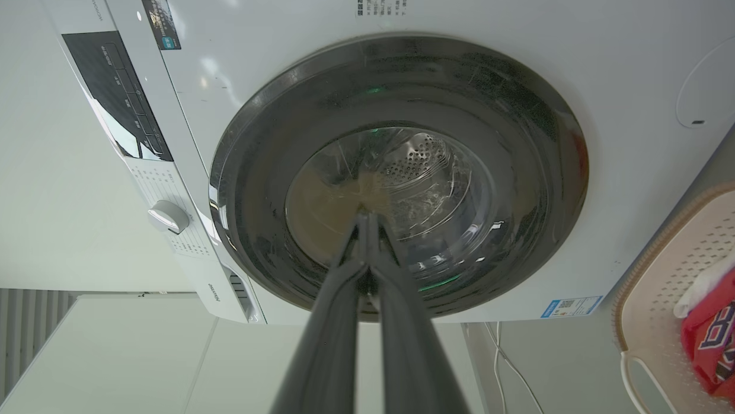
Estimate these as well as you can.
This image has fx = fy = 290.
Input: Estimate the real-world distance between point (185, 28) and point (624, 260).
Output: roughly 75.1 cm
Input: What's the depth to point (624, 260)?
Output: roughly 52.6 cm
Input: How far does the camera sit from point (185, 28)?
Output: roughly 28.5 cm
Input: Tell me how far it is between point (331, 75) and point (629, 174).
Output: roughly 43.3 cm
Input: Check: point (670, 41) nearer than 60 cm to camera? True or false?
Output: true
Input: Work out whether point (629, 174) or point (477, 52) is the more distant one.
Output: point (629, 174)
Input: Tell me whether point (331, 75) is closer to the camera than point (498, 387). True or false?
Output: true
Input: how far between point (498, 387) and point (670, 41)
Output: roughly 127.8 cm
